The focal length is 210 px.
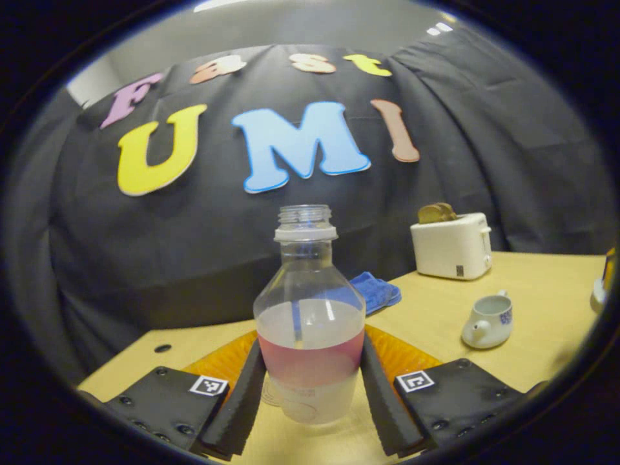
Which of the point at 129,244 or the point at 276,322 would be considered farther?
the point at 129,244

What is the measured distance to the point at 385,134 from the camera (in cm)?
65.5

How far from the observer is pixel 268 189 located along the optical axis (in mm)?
548

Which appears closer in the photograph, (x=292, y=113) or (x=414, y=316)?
(x=414, y=316)

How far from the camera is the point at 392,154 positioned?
25.81 inches

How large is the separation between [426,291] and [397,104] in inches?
33.93

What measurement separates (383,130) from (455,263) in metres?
0.58

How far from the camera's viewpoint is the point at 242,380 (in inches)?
2.77

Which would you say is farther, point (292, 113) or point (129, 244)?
point (292, 113)

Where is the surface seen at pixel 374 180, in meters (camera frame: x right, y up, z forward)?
(0.210, 0.191, 0.624)

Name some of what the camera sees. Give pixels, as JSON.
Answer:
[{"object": "small teapot", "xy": [487, 321]}]

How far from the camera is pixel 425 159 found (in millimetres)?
700

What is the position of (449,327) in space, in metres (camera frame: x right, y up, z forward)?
(0.254, -0.193, 0.272)

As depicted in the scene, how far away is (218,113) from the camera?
1.739 ft

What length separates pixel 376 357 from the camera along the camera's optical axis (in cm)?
8.9

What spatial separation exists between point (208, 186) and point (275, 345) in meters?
0.54

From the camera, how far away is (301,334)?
0.09 metres

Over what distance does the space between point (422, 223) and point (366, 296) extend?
0.30 m
